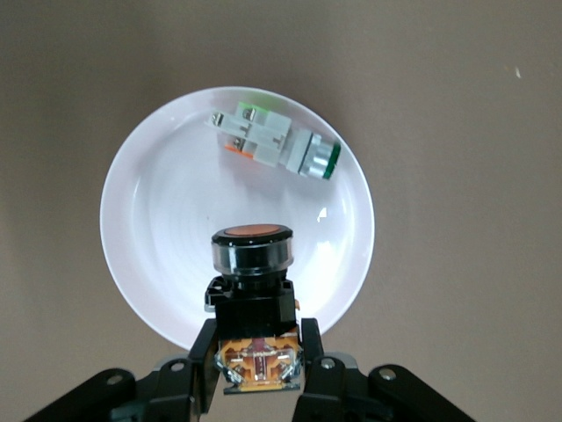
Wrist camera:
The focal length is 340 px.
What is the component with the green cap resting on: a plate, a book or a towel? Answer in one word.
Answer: Plate
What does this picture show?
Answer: A gripper holds a black push-button switch with an orange top near a round white plate that has a green-and-white switch on it, all above a plain brownish surface.
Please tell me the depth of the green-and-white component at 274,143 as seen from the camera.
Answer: 19.9 cm
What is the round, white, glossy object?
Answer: It is a plate.
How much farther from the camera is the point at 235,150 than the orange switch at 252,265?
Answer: 6.9 cm
